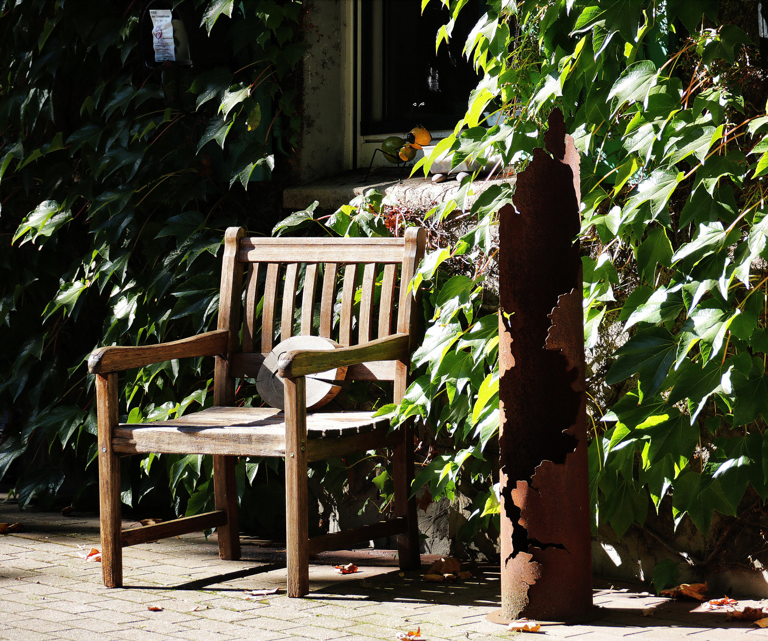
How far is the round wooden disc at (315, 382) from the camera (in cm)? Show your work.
Opposite edges: (258, 372), (346, 372)
Physical span ~ 31.0 cm
Span in pixels = 346 - 258 = 88 px
Focal length ~ 1910 px
Depth = focal length * physical span / span in pixels = 1910 * 31.0 / 88 = 672.8 cm
